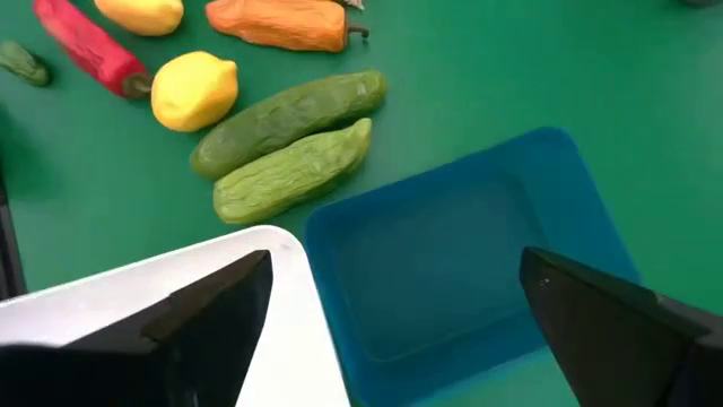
What's the range from the camera to pixel <395, 41>?
Answer:
33.1 cm.
What's the range from the camera to pixel <218, 74>?
Answer:
27.8 cm.
What's the range from the camera to pixel <565, 93>?
Answer:
32.3 cm.
What's the range from the camera to pixel <508, 31>?
Answer:
33.2 cm.
